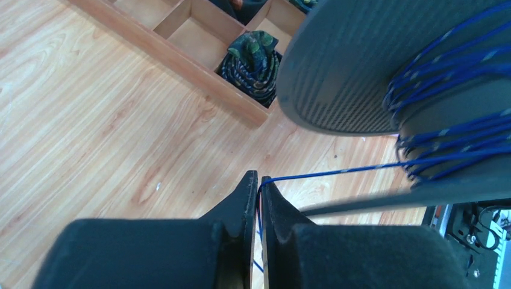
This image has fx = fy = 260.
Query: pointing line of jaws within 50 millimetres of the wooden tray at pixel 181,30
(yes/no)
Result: No.
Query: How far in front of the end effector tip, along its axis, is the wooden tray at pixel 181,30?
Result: Estimated 28 centimetres.
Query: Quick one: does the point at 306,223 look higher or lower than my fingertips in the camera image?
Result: In the camera image, the point at 306,223 appears lower than the fingertips.
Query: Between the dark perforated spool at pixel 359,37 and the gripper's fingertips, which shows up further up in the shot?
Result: The dark perforated spool at pixel 359,37 is further up in the shot.
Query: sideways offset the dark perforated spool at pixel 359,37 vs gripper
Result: 4 centimetres to the right, roughly.
